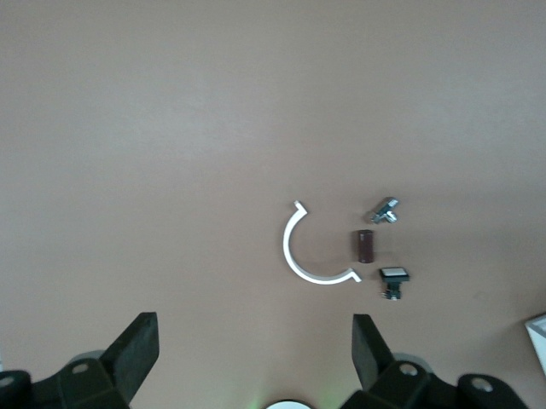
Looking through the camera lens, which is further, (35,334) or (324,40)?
(35,334)

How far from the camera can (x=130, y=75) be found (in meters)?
0.620

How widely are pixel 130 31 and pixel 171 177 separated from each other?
0.278 meters

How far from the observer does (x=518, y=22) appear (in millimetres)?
574

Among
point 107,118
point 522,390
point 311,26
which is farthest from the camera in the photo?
point 522,390

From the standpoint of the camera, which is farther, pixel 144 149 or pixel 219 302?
pixel 219 302

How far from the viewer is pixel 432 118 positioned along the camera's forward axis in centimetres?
60.8

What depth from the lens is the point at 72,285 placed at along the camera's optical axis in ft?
2.289

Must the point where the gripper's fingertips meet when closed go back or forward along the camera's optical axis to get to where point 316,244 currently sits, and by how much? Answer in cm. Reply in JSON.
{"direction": "forward", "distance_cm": 49.4}

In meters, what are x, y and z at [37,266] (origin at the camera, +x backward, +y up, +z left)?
(-0.693, -0.123, 0.503)

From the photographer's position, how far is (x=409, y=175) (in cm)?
62.7

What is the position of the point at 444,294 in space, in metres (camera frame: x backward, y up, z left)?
(-0.663, -0.174, -0.340)

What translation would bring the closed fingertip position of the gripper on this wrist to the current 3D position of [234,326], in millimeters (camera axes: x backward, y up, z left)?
(-532, -188, 77)

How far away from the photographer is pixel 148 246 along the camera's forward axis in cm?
67.5

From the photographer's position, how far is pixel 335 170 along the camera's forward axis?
632 mm

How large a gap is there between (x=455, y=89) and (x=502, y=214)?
0.835 ft

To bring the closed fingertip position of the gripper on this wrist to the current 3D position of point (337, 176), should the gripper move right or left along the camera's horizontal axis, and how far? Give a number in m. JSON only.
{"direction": "right", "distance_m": 0.128}

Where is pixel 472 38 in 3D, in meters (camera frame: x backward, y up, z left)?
(-0.582, 0.301, -0.349)

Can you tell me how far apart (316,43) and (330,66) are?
1.91 inches

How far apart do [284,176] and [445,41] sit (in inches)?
14.81

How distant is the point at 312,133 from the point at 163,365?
1.924 feet

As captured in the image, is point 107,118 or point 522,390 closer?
point 107,118

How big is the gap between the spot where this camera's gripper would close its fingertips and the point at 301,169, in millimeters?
493

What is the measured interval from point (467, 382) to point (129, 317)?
0.734 meters

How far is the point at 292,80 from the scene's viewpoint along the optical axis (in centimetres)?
60.8

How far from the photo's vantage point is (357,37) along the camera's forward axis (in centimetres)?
59.1

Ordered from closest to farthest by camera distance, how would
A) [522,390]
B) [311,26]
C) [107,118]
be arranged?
[311,26] → [107,118] → [522,390]
